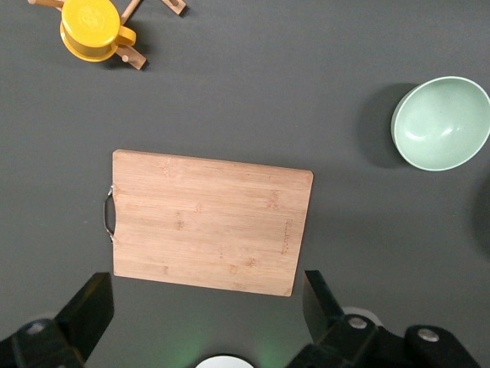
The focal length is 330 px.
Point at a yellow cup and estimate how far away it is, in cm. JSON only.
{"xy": [93, 34], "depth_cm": 39.4}
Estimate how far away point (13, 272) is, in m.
0.62
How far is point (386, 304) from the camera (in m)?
0.60
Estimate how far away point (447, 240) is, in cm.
56.2
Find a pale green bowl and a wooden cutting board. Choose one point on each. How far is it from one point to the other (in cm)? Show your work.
Pale green bowl: pixel (443, 119), depth ~ 49.7 cm
Wooden cutting board: pixel (211, 224), depth ~ 56.1 cm
Offset across the image ~ 39.7 cm
Depth offset = 56.1 - 49.7 = 6.4 cm
Straight-line distance = sqrt(offset across the image**2 + depth offset**2) = sqrt(39.7**2 + 6.4**2) = 40.2 cm
